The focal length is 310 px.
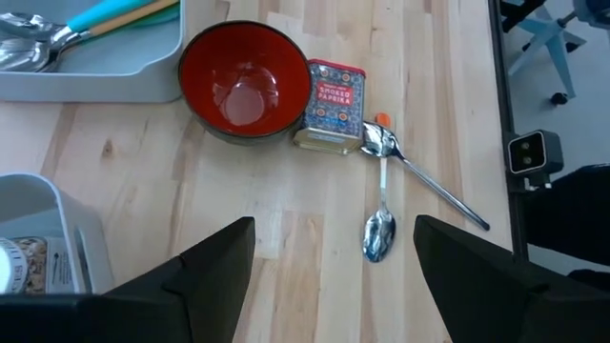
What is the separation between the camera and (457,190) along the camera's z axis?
36.1 cm

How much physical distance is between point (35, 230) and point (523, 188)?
1.658ft

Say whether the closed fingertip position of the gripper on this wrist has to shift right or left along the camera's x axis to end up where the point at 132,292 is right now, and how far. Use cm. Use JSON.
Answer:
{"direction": "left", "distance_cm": 4.3}

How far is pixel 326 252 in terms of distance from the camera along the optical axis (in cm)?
30.9

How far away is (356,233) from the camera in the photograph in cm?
32.1

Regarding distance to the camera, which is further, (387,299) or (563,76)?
(563,76)

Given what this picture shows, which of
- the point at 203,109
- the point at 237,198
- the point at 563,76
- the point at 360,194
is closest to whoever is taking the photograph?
the point at 203,109

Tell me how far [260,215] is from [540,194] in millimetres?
328

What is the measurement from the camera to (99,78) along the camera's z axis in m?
0.252

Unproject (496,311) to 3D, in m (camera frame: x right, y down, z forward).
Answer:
(0.042, 0.030, 0.068)

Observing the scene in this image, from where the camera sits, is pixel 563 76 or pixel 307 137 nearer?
pixel 307 137

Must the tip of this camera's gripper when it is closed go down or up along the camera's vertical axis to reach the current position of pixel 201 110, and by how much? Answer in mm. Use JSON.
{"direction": "up", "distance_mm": 75}

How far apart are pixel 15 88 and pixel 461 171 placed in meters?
0.450

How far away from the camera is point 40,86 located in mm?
257

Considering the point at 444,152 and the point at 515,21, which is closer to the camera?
the point at 444,152

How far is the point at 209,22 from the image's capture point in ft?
1.132

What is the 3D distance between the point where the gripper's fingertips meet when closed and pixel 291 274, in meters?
0.204

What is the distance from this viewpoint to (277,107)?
11.62 inches

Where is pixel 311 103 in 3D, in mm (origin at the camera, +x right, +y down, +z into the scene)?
(3, -69, 298)

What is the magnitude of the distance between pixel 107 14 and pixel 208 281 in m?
0.326

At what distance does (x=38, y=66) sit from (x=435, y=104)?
41.6 cm

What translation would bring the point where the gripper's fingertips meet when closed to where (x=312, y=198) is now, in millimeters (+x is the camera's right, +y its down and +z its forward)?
(-5, 6, 210)

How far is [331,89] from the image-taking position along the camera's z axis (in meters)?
0.307

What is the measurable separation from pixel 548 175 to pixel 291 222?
294mm

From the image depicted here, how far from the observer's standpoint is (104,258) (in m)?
0.254

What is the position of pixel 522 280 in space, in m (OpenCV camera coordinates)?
(0.044, 0.022, 0.062)

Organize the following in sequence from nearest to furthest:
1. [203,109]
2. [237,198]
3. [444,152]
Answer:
[203,109] → [237,198] → [444,152]
